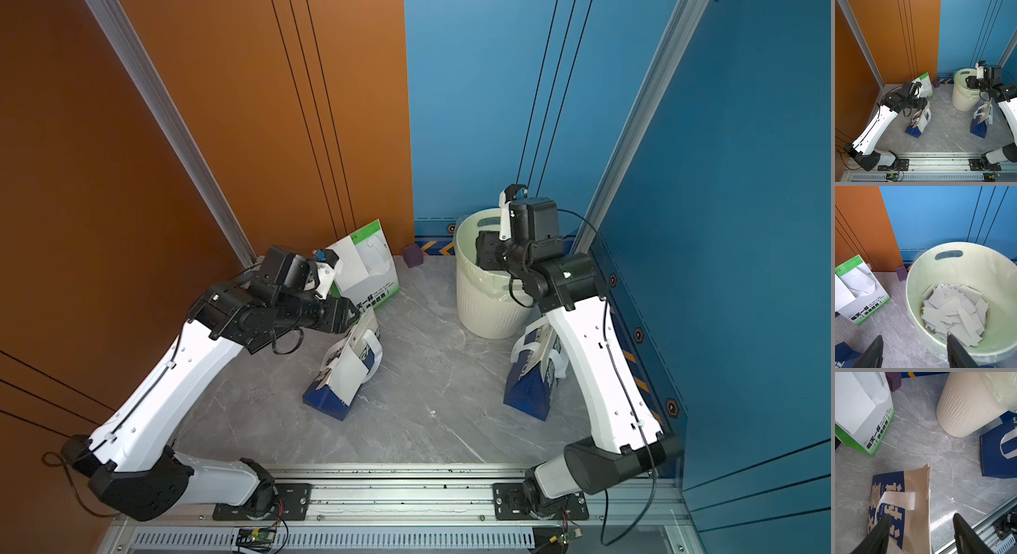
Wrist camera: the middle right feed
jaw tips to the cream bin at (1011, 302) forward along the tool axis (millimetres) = 146
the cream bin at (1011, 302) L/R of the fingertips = right
